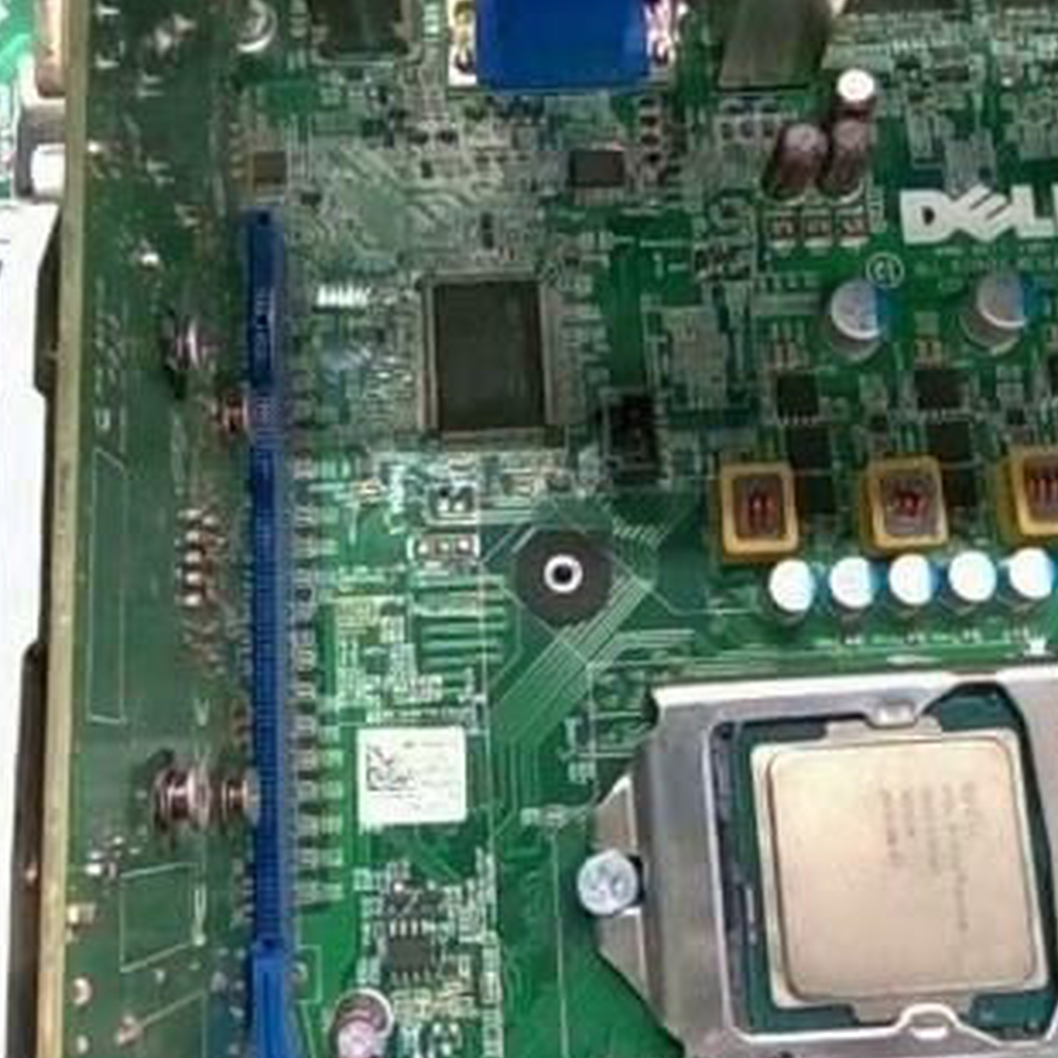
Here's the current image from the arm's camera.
### Grasp planning: width of the cpu at (902,867)?
3.1 centimeters

### what depth is the cpu at (902,867) at
15.8 centimeters

### Depth of the green motherboard at (594,176) from the viewer?
18.1 centimeters

